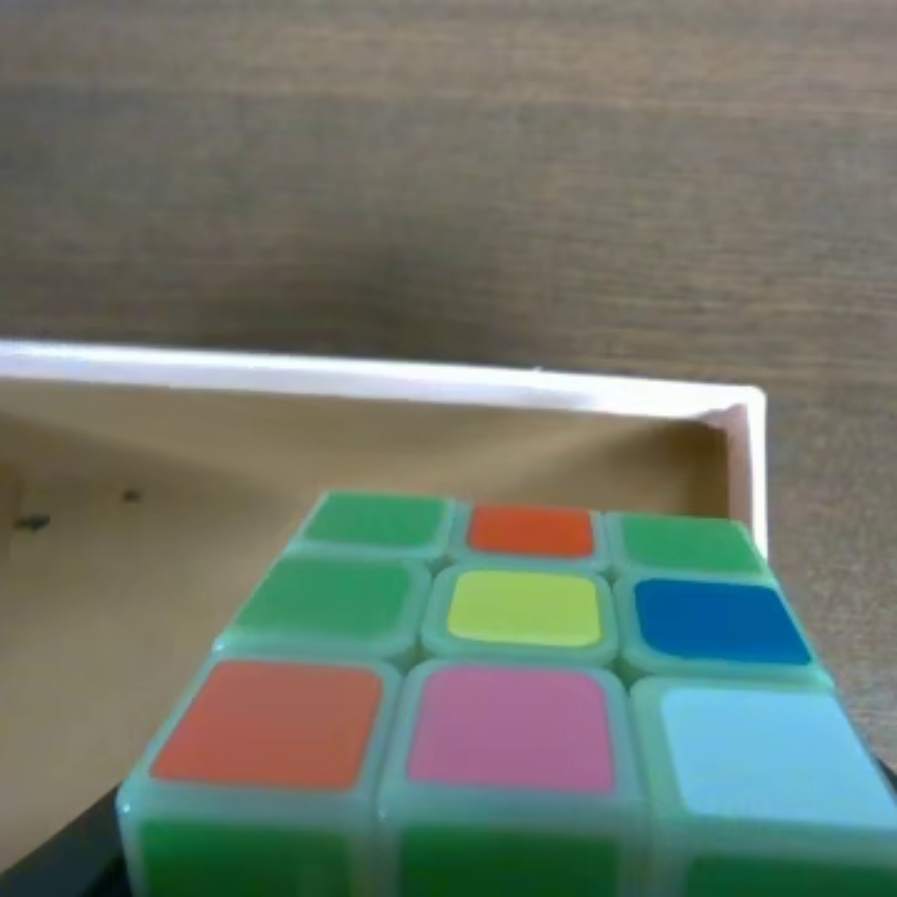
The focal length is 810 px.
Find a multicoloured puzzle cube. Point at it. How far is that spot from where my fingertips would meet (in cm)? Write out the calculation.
Where the fingertips would meet: pixel (479, 742), depth: about 9.5 cm
Multicoloured puzzle cube: pixel (526, 686), depth: about 7.4 cm
Ahead = object depth - fingertip depth = 7.4 - 9.5 = -2.1 cm
Right of the fingertips: about 0.4 cm
Down from the fingertips: about -1.3 cm
Distance = sqrt(ahead^2 + right^2 + down^2) = sqrt((-2.1)^2 + 0.4^2 + (-1.3)^2) = 2.5 cm
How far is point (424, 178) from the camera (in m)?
0.268
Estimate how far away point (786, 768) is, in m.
0.065
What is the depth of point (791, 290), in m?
0.254
